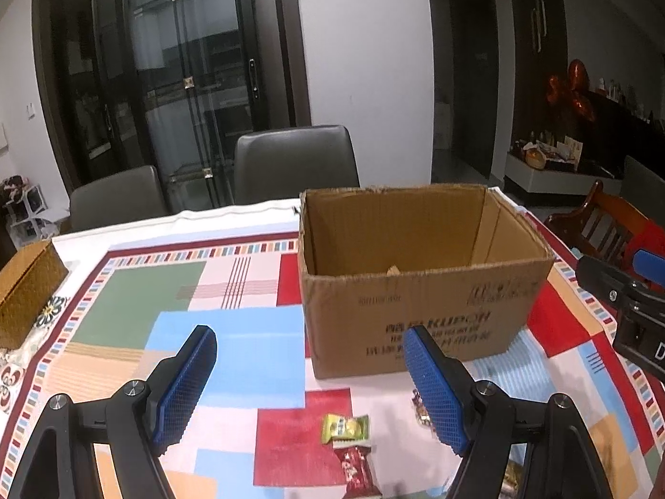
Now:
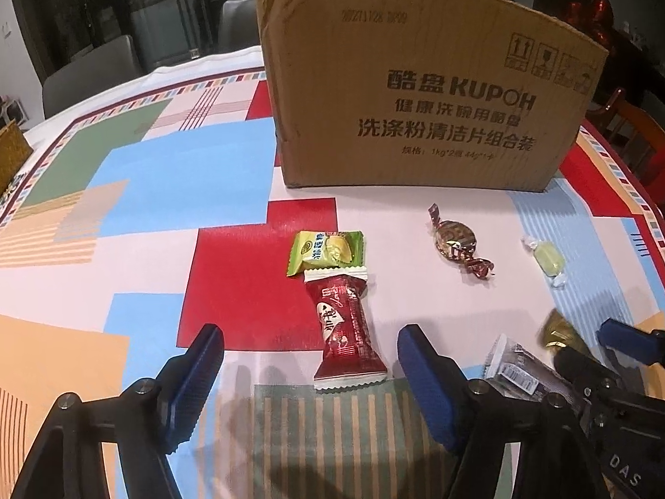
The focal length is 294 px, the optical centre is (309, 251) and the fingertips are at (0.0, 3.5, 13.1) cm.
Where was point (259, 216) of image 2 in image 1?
[299, 401]
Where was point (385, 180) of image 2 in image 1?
[384, 371]
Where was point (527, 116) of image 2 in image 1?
[484, 323]
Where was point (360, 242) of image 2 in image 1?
[367, 423]
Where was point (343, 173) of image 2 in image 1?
[355, 370]
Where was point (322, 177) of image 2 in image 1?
[341, 374]
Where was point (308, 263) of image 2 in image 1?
[334, 437]
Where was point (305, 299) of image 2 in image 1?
[333, 458]
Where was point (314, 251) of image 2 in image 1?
[338, 430]
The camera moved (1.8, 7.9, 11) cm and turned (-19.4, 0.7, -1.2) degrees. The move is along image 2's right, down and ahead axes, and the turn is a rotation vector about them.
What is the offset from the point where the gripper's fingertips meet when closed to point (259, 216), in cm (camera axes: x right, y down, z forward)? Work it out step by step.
In image 1: (299, 401)
Lens distortion: too large to triangulate
Depth ≈ 20.1 cm
Right of the camera = (x - centre x) × depth / focal length = (259 - 309) × 20.1 / 294 = -3.4 cm
Down from the camera = (y - centre y) × depth / focal length = (216 - 251) × 20.1 / 294 = -2.4 cm
Offset = (right, down, depth) - fingertips = (-3.4, -2.4, 20.1) - (0.0, 3.5, 13.1) = (-3.4, -5.9, 7.0) cm
Between the fingers? no
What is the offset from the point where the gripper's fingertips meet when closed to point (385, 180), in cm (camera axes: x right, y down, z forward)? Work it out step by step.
In image 1: (384, 371)
Lens distortion: too large to triangulate
Depth ≈ 20.4 cm
Right of the camera ≈ 5.5 cm
Down from the camera ≈ -5.1 cm
Offset = (right, down, depth) - fingertips = (5.5, -5.1, 20.4) - (0.0, 3.5, 13.1) = (5.5, -8.6, 7.3) cm
Between the fingers? no
